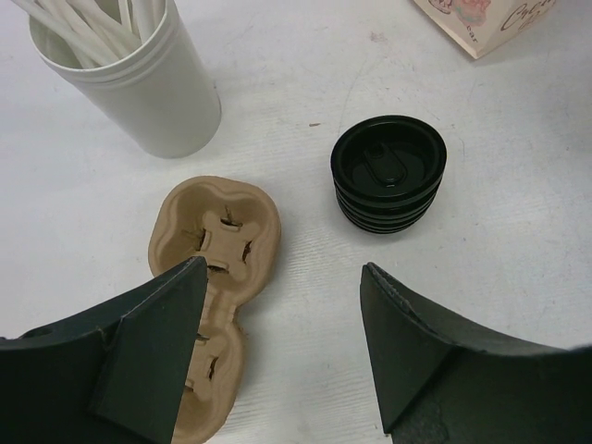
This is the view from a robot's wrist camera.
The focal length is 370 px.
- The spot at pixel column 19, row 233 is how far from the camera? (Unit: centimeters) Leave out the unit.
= 39.0
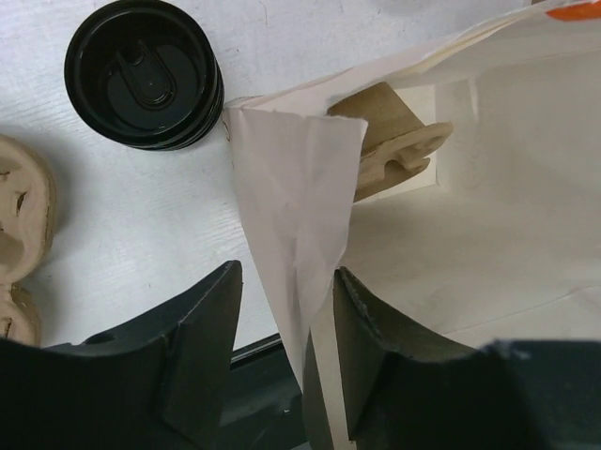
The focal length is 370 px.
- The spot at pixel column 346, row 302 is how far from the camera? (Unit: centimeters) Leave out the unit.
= 11.0
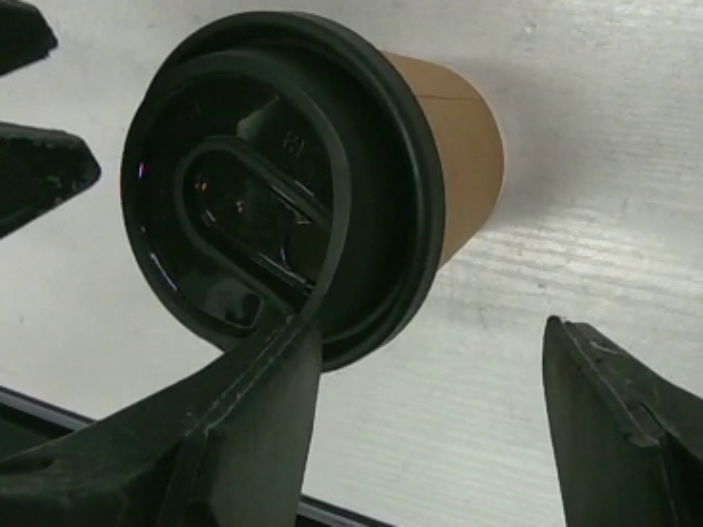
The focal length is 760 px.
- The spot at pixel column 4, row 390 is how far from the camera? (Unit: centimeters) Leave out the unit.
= 42.8
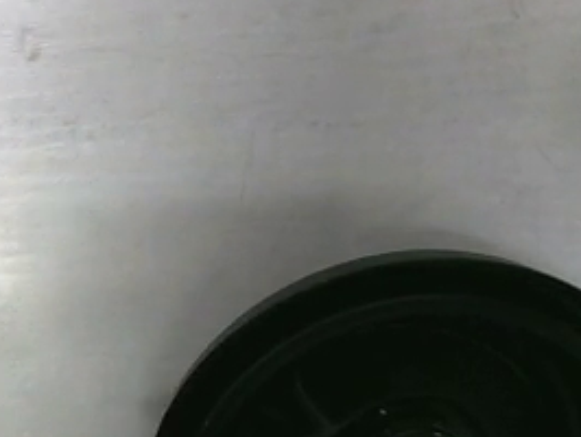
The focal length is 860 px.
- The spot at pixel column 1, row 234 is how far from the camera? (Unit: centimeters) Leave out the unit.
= 14.8
